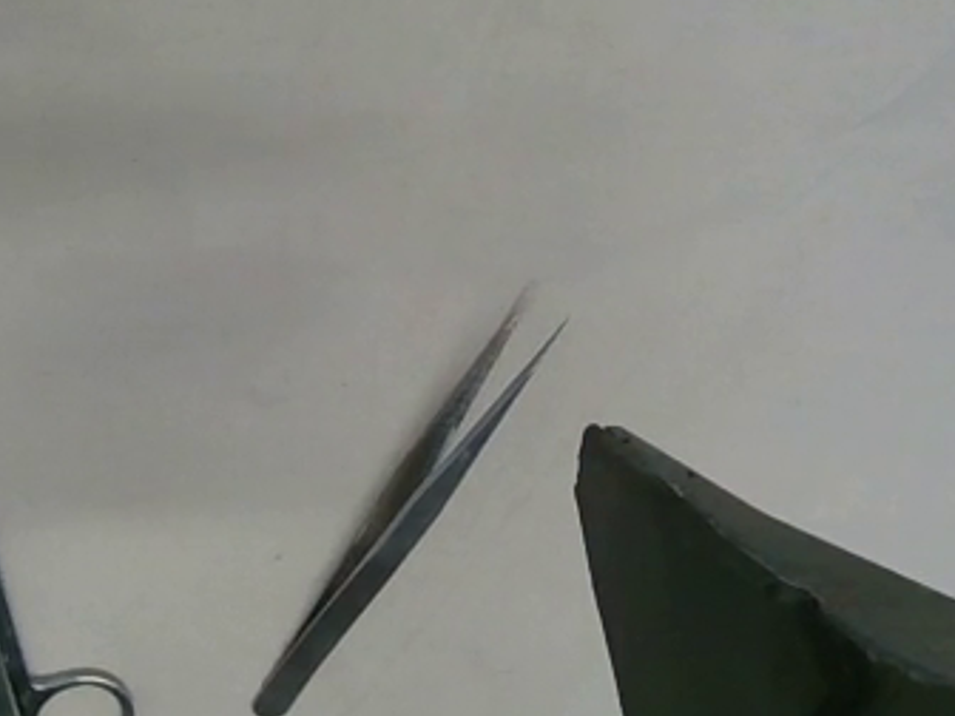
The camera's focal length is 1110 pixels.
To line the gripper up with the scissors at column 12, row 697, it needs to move 6.8 cm to the left.
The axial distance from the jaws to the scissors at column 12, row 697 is 1.9 cm.
